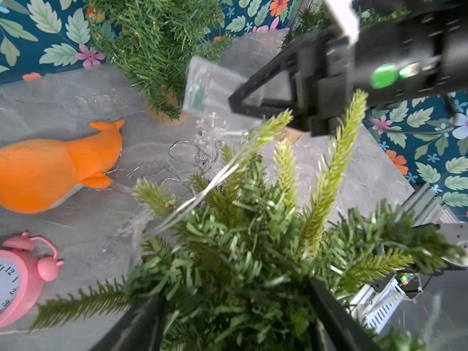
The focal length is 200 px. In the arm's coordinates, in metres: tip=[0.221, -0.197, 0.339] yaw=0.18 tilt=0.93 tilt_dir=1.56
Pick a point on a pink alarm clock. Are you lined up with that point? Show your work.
Pink alarm clock: at (8, 274)
Spot straight below the gripper: (199, 279)
Error right in the picture ≈ -0.285 m
Error up in the picture ≈ 0.008 m
Picture right, in the arm's axes = (cos(yaw), sin(yaw)) = (cos(0.18), sin(0.18)) = (0.984, 0.179)
Picture up, in the arm's axes = (-sin(yaw), cos(yaw)) = (-0.179, 0.984)
Move = error right * picture right + error up * picture up = -0.285 * (0.984, 0.179) + 0.008 * (-0.179, 0.984) = (-0.282, -0.043) m
Goal = tip + move = (0.221, -0.197) + (-0.282, -0.043) = (-0.061, -0.240) m
Distance to move = sqrt((-0.282)^2 + (-0.043)^2) = 0.285 m
Lined up (within 0.02 m)? 0.285 >= 0.02, so no
